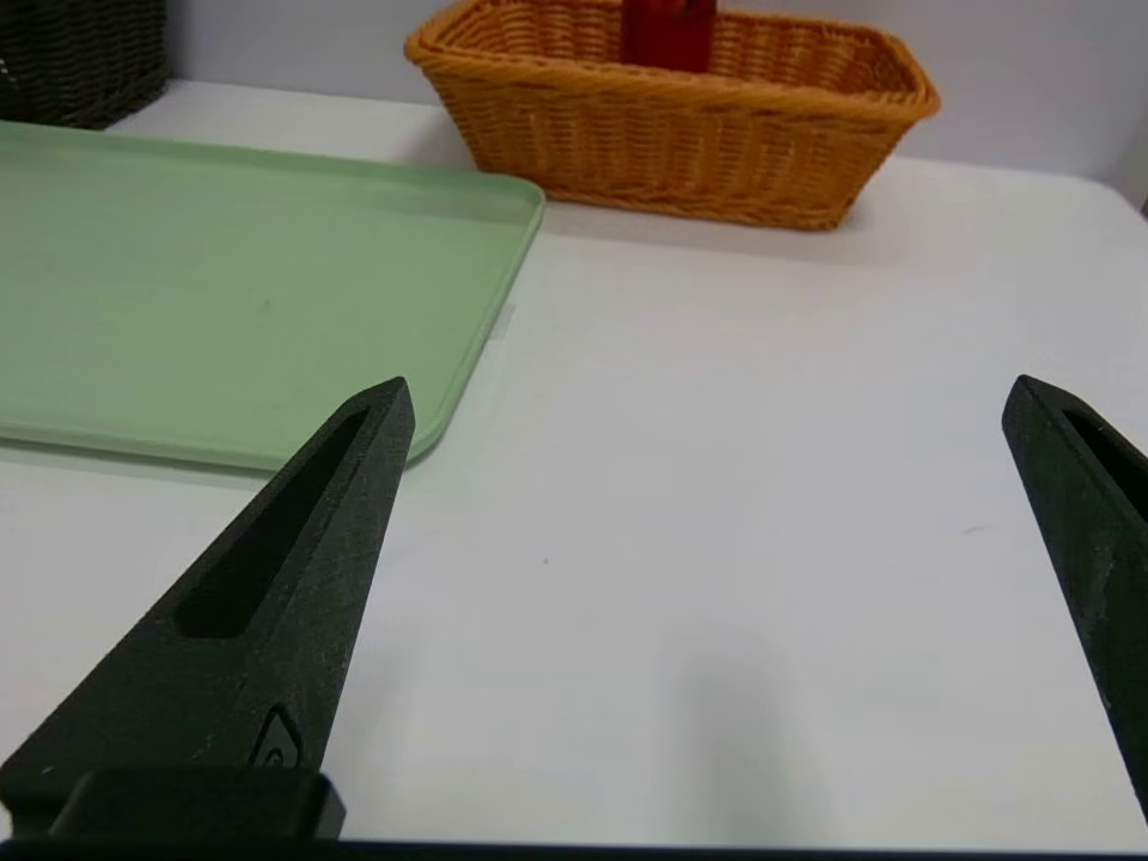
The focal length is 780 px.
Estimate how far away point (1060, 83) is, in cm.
56.5
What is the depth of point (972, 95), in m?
0.574
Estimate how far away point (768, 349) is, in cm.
36.1
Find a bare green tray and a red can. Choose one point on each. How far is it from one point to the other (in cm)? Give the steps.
Bare green tray: pixel (146, 297), depth ≈ 35.1 cm
Red can: pixel (683, 52), depth ≈ 45.3 cm
Offset in the image plane ≈ 29.8 cm
Depth offset = 45.3 - 35.1 = 10.2 cm
Total distance = sqrt(offset in the image plane^2 + depth offset^2) = sqrt(29.8^2 + 10.2^2) = 31.5 cm
